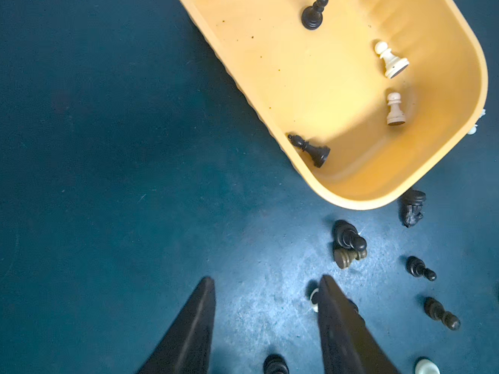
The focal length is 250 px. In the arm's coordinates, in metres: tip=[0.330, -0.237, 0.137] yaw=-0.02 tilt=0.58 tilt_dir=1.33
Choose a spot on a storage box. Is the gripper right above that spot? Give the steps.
Storage box: pixel (299, 82)
Where the gripper would land: (245, 229)
Error right in the picture: about 0.048 m
Error up in the picture: about 0.122 m
Picture right, in the arm's axes = (cos(yaw), sin(yaw)) = (cos(-0.02), sin(-0.02)) = (1.000, -0.020)
Picture up, in the arm's axes = (-sin(yaw), cos(yaw)) = (0.020, 1.000)
Move = error right * picture right + error up * picture up = 0.048 * (1.000, -0.020) + 0.122 * (0.020, 1.000) = (0.050, 0.121) m
New position = tip + move = (0.330, -0.237) + (0.050, 0.121) = (0.380, -0.116) m
Length of the move = sqrt(0.050^2 + 0.121^2) = 0.131 m
Lined up (within 0.02 m)? 0.131 >= 0.02, so no
